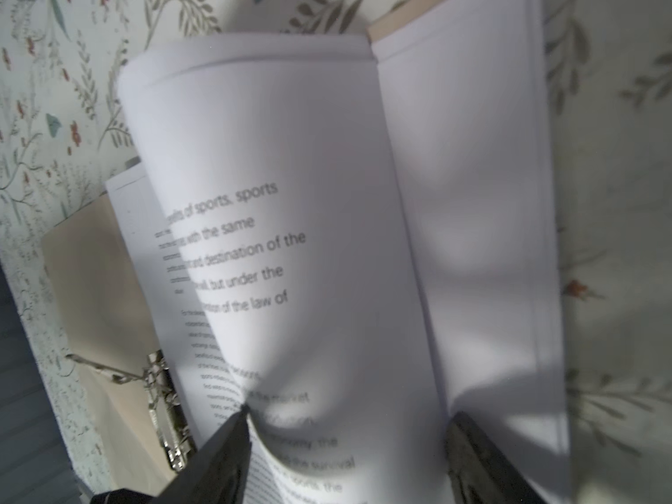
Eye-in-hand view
Relative to the gripper, the page at (461, 63) is on the right.
Judging by the wrist camera, the tool tip reaches alignment with the page at (461, 63) by moving up.
Measured along the approach axis, the fingertips are short of the page at (461, 63) by 0.028 m.
